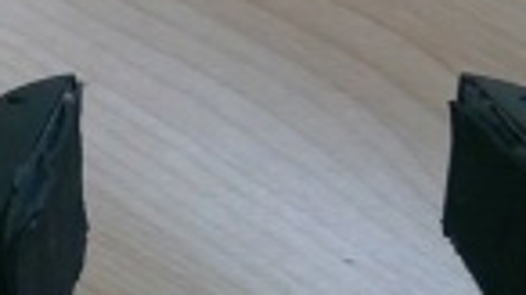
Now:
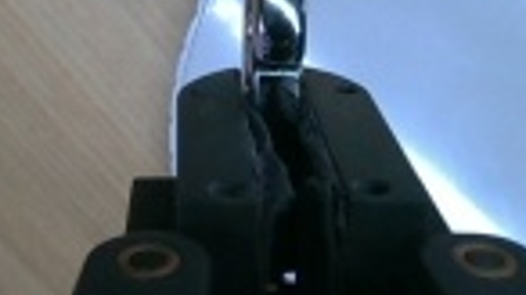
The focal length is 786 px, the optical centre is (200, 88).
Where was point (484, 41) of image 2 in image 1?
out of view
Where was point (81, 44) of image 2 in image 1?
out of view
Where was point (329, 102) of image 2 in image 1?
on the gripper
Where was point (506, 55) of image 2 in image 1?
out of view
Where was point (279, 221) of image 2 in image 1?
on the gripper
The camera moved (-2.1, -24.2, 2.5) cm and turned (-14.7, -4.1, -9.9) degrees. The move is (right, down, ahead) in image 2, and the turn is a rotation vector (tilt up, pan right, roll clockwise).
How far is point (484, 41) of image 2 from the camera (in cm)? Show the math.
Match in image 1: out of view, so can't triangulate
Estimated depth ≈ 21.6 cm
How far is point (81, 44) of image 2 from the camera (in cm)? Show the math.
Match in image 1: out of view, so can't triangulate
Estimated depth ≈ 23.0 cm
